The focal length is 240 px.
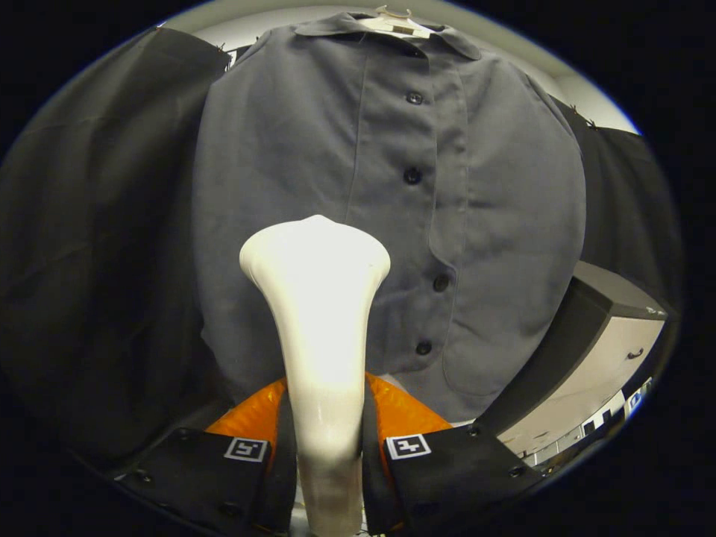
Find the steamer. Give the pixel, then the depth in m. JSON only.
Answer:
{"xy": [315, 328], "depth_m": 0.111}

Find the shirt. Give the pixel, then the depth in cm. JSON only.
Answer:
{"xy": [308, 149], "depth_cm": 19.8}

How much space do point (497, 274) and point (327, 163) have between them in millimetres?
210

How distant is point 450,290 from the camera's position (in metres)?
0.234

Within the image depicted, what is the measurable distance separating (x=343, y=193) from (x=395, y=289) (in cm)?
11.3

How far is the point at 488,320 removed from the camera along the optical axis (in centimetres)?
23.9

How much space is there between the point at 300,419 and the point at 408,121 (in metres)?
0.270

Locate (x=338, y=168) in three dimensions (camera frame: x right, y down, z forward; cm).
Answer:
(-1.6, -10.5, 20.6)

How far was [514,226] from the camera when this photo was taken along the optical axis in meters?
0.213

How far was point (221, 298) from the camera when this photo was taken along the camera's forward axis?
0.213 metres

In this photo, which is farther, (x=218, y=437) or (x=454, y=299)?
(x=454, y=299)

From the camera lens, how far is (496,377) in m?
0.246

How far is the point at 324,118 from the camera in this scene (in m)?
0.190

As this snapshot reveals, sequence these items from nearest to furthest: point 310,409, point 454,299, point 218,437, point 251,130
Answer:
point 218,437, point 310,409, point 251,130, point 454,299

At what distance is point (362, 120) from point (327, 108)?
0.121 feet

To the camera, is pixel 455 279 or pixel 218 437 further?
pixel 455 279

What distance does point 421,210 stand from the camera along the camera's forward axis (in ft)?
0.702

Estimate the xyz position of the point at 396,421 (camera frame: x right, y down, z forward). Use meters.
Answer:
(0.019, 0.073, 0.083)

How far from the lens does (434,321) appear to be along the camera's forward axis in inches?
9.38
